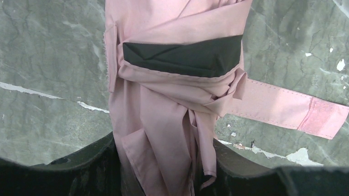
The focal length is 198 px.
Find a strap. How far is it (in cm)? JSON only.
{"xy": [293, 110], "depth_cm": 15.7}
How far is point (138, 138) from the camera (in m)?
0.09
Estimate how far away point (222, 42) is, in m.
0.08
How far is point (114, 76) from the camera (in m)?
0.09
